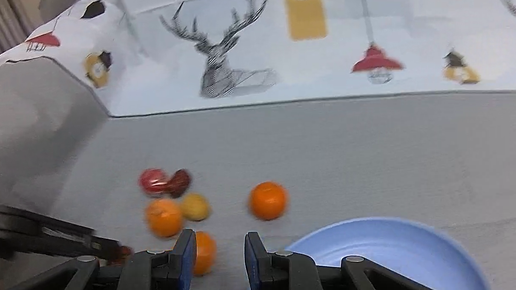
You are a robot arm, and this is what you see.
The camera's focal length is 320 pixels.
open gripper how much for the yellowish fruit at (193, 204) (centimeters)? 2.9 cm
For my lab report, what is the width of the small orange fruit at (267, 196) (centimeters)? 3.5 cm
So how far is the blue plate at (409, 248) from the yellowish fruit at (193, 204) (centimeters)? 20.5 cm
Check which of the small orange fruit at (267, 196) and the blue plate is farther from the camera. the small orange fruit
